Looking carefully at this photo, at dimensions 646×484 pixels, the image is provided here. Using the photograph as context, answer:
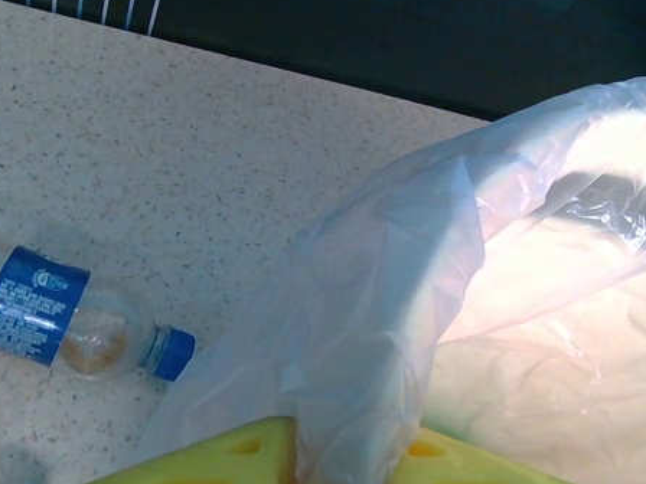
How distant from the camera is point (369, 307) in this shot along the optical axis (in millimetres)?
89

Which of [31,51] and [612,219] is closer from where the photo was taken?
[612,219]

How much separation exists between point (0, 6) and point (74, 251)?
0.206 metres

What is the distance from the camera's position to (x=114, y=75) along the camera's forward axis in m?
0.436

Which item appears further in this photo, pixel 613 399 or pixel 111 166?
pixel 111 166

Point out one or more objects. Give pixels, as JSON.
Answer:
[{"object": "clear liner", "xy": [440, 257]}]

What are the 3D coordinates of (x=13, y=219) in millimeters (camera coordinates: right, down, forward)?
(-198, -14, 358)

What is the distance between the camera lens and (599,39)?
1.766ft

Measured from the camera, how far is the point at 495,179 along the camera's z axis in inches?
4.38

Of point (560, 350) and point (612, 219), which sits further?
point (560, 350)

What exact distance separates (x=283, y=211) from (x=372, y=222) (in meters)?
0.347

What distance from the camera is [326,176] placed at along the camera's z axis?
0.487 metres

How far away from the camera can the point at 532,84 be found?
58.7 cm

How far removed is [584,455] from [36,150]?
0.381 m

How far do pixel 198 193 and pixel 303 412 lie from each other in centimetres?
35.7

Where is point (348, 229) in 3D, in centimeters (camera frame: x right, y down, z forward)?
(0.5, -0.3, 11.6)

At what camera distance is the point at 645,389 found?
0.248 meters

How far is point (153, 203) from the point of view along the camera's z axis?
0.405 metres
